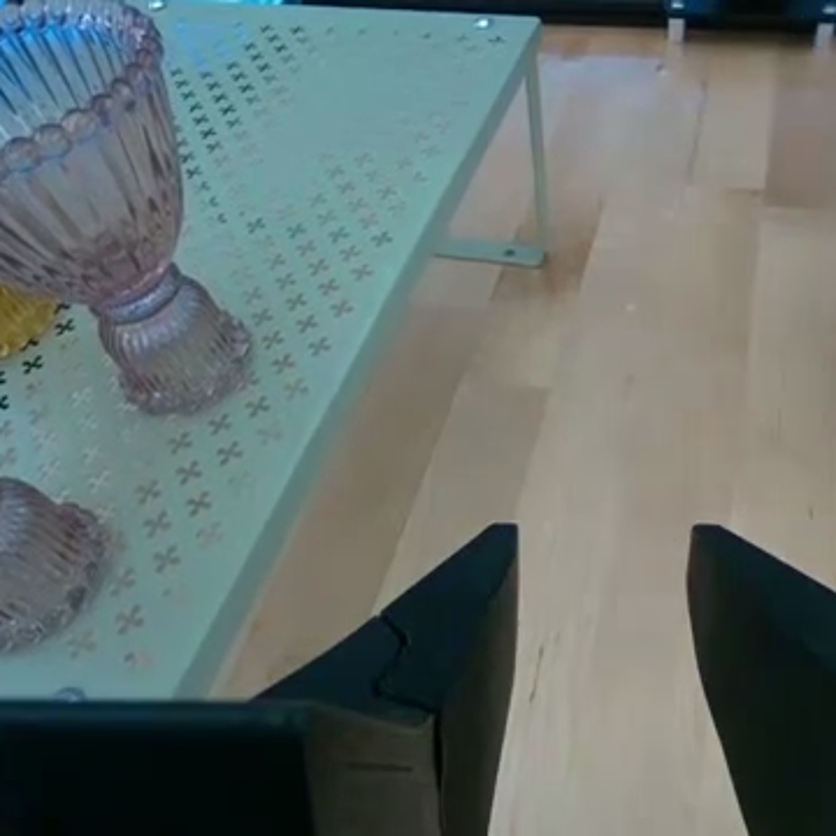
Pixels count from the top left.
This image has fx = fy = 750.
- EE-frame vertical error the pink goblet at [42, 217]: Up: 44 millimetres.
